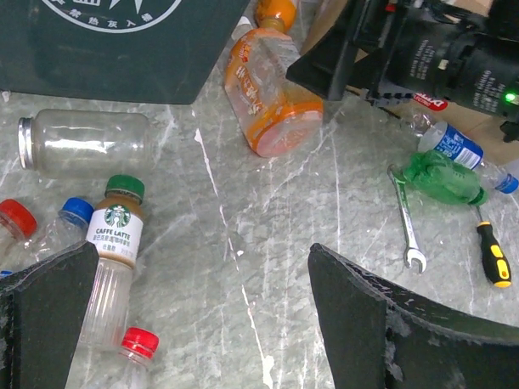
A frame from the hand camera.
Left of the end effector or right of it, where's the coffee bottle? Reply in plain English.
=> From the hand's current position, the coffee bottle is to the left.
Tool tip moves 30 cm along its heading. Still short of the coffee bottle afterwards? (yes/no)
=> No
